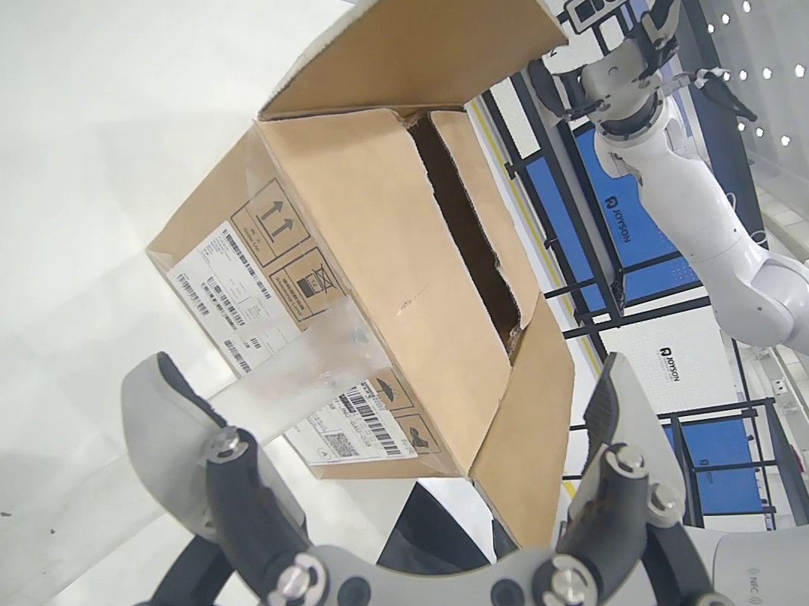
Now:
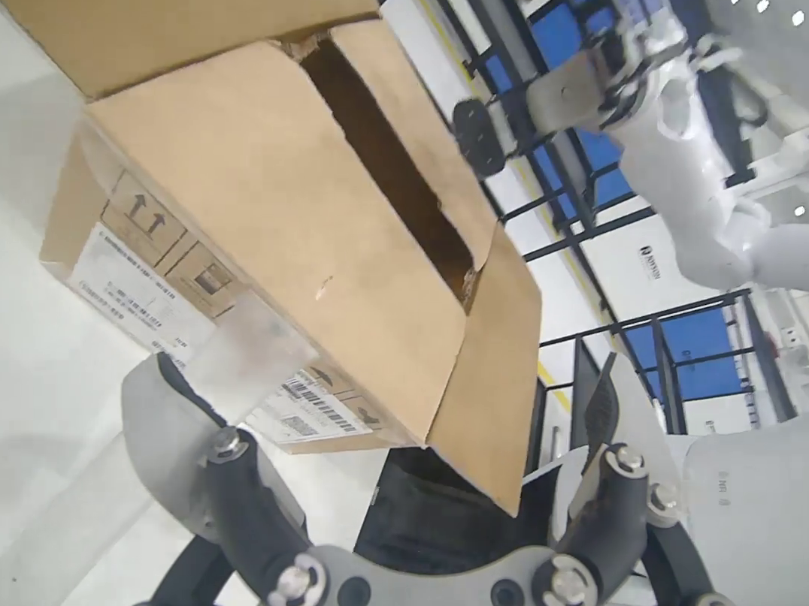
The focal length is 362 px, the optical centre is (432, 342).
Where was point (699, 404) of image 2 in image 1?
[719, 519]
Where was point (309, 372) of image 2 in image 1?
[373, 383]
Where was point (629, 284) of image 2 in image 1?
[649, 381]
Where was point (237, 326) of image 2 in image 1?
[321, 330]
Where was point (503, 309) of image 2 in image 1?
[541, 368]
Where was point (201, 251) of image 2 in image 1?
[315, 256]
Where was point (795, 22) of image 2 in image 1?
out of view
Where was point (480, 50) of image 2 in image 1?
[523, 155]
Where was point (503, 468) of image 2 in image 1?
[535, 520]
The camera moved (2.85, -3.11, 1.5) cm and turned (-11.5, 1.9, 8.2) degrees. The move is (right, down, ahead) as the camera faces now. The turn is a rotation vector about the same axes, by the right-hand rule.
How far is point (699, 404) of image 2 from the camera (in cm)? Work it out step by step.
Same point in image 1: (719, 519)
Lens distortion: too large to triangulate
Estimated depth ≈ 407.4 cm
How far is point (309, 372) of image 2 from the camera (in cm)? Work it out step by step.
Same point in image 1: (373, 383)
Lens distortion: small
Corrected for the turn = (373, 383) rotated by (11.5, -1.9, -8.2) degrees = (362, 319)
Parallax in x = 362 − 309 = 53 px
Pixels from centre = 362 − 432 = -70 px
Depth = (focal length × move right − pixels from centre × move ahead) / parallax = (362 × 2.85 − (-70) × 1.5) / 53 = (1031.7 − (-105)) / 53 = 1136.7 / 53 = 21.4 cm
